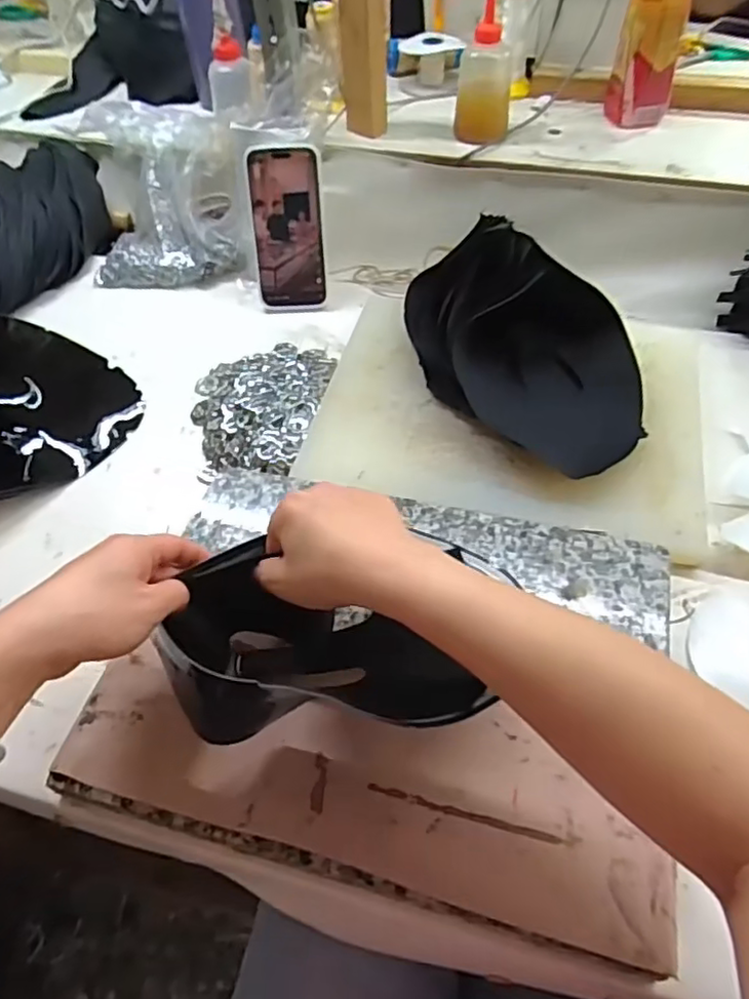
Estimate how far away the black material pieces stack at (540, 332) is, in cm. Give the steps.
Edge pixels: (421, 272), (640, 441)
Physical span across the line of sight: about 25.2 cm
Span in pixels = sqrt((640 - 421)^2 + (441 - 272)^2) = 277 px
Focal length: about 650 px
Depth = focal length * physical span / span in pixels = 650 * 25.2 / 277 = 59.1 cm
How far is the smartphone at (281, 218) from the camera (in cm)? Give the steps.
Edge pixels: (281, 146), (292, 309)
Physical span across the line of sight: about 18.1 cm
Span in pixels = sqrt((292 - 281)^2 + (309 - 146)^2) = 163 px
Depth = focal length * physical span / span in pixels = 650 * 18.1 / 163 = 72.2 cm
